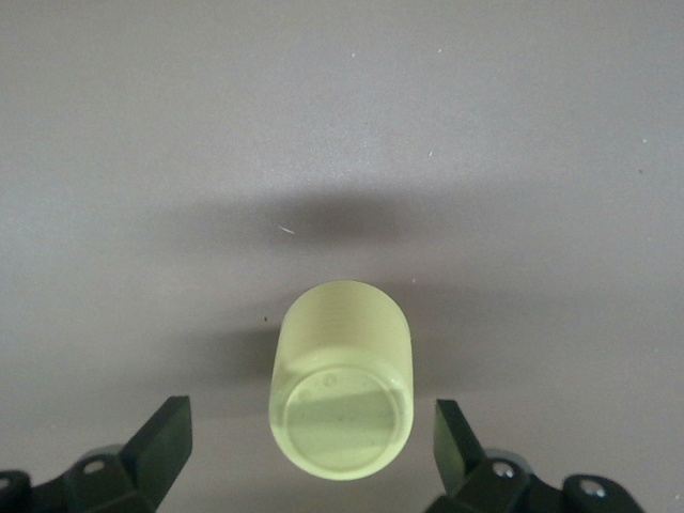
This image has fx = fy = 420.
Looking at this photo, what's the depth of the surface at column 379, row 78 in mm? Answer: 220
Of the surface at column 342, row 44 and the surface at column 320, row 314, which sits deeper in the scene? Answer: surface at column 342, row 44
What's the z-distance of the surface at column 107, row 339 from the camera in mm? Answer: 243
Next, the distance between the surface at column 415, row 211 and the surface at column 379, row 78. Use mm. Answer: 73
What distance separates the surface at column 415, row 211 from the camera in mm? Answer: 230
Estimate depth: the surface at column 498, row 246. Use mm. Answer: 232
